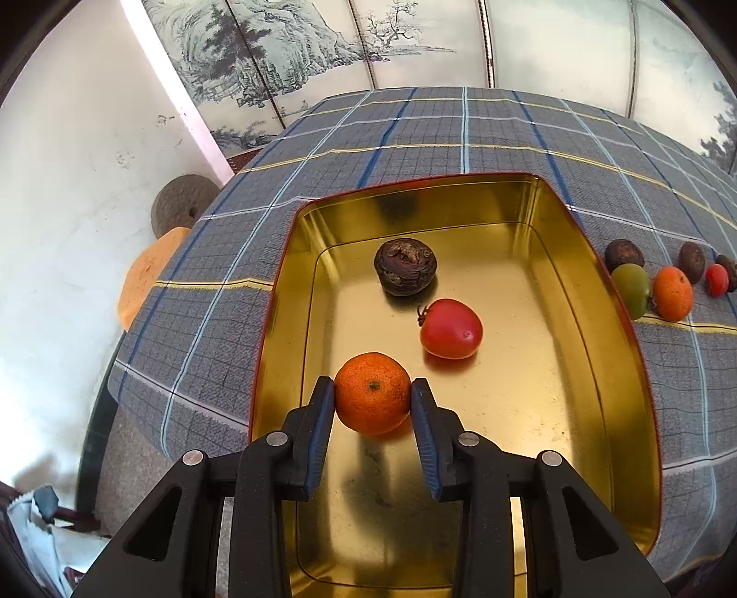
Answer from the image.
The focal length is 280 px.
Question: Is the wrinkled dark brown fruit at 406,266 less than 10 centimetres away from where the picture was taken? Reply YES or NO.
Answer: NO

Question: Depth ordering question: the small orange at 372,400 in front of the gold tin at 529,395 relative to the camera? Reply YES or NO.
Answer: YES

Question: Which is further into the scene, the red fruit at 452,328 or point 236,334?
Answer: point 236,334

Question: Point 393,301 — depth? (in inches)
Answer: 7.2 inches

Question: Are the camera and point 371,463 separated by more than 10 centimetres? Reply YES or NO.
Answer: YES

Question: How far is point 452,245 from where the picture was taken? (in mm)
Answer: 196 millimetres

